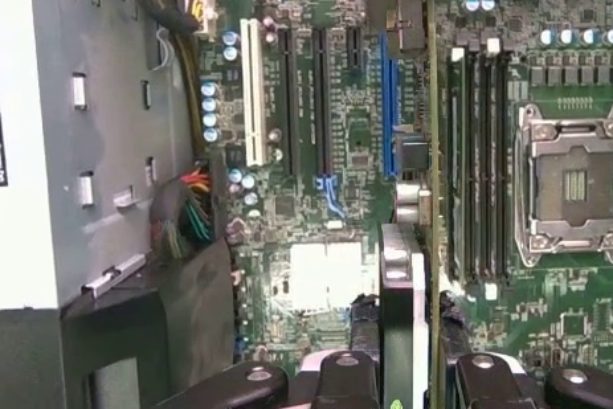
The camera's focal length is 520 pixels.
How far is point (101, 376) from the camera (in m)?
0.20
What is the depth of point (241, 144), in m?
0.32
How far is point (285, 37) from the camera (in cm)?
31.2
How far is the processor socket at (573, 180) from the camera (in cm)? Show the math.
Physical size ≈ 8.4 cm
Opposite edges: (573, 120), (575, 252)
Size in pixels = √((575 − 573)² + (252 − 120)²) = 132 px
Depth = focal length × physical size ÷ size in pixels = 520 × 8.4 ÷ 132 = 33.1 cm
